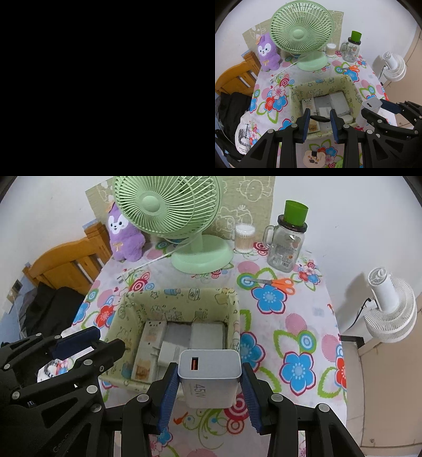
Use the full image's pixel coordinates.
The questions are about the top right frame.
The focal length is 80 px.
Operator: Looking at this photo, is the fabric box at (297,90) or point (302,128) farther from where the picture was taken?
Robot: It's the fabric box at (297,90).
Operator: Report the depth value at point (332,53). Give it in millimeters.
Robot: Around 431 millimeters.
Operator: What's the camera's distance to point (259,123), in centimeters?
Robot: Close to 24.7 centimeters.
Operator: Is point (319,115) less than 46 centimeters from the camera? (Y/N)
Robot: Y.
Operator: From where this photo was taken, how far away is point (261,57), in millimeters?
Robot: Its depth is about 319 millimeters.
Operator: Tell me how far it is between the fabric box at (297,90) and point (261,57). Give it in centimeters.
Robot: 31.4 centimeters
